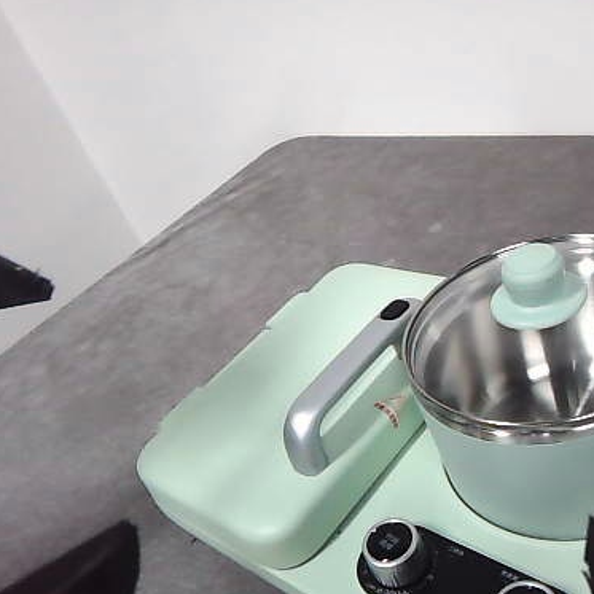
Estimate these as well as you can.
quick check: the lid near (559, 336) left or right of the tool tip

I'd say right.

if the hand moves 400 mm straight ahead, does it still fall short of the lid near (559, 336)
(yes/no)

no

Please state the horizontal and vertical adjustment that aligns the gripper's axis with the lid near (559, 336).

It's 100 mm right and 43 mm down in the gripper's frame.

